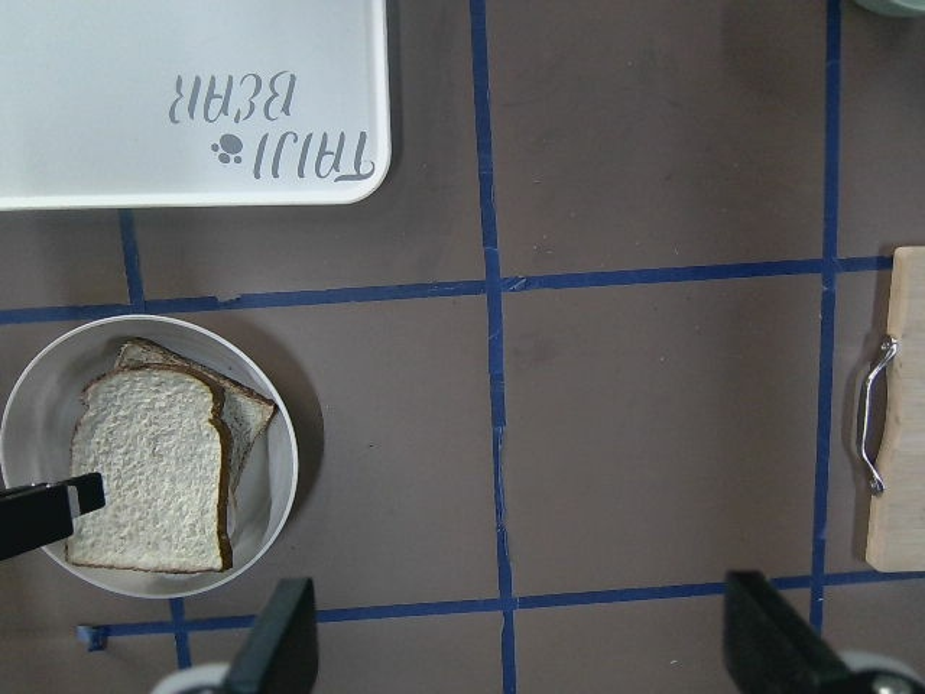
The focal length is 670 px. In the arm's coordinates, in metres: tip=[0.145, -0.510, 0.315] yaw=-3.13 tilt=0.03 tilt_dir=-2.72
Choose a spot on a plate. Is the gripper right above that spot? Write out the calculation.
Plate: pixel (44, 411)
Going straight down, the gripper lands at: (470, 385)
Error right in the picture ≈ -0.292 m
Error up in the picture ≈ -0.007 m
Picture right, in the arm's axes = (cos(yaw), sin(yaw)) = (cos(-3.13), sin(-3.13)) = (-1.000, -0.012)
Picture up, in the arm's axes = (-sin(yaw), cos(yaw)) = (0.012, -1.000)
Move = error right × picture right + error up × picture up = -0.292 × (-1.000, -0.012) + (-0.007) × (0.012, -1.000) = (0.292, 0.011) m
Goal = tip + move = (0.145, -0.510) + (0.292, 0.011) = (0.437, -0.499) m
Distance to move = √(0.292² + 0.011²) = 0.292 m
Lined up (within 0.02 m)? 0.292 ≥ 0.02, so no
